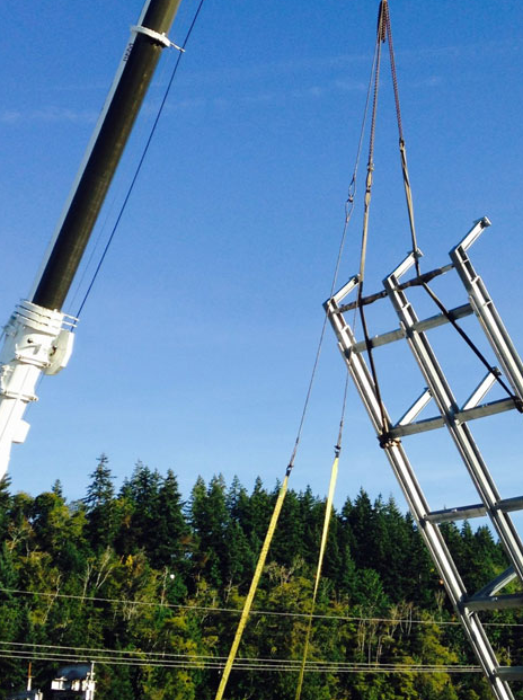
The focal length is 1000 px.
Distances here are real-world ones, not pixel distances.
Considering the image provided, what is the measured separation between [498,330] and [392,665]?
71.8 m

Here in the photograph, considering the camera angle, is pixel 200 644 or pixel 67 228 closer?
pixel 67 228

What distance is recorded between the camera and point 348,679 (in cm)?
7812

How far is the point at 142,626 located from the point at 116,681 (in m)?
7.84

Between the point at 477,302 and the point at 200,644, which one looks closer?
the point at 477,302

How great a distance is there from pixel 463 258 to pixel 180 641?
6820cm

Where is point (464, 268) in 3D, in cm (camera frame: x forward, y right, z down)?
(1342, 278, -111)

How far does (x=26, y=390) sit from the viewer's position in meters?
14.9

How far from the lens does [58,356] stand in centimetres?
1508

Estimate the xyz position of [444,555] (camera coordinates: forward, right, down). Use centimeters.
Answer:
(1524, 280, 313)

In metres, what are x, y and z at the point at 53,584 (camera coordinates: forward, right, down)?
(78.46, -15.85, 17.89)

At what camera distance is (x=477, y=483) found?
14.1 m

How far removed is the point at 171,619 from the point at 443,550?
6668cm

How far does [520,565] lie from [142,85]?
8908 mm

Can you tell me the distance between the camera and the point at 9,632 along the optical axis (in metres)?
68.3

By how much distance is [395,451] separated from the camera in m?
15.1

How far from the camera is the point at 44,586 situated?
77.6 m

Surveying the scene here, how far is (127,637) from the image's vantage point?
76.0 meters

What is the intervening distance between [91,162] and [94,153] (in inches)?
5.6

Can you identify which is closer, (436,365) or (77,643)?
(436,365)

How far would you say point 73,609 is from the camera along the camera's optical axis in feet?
252
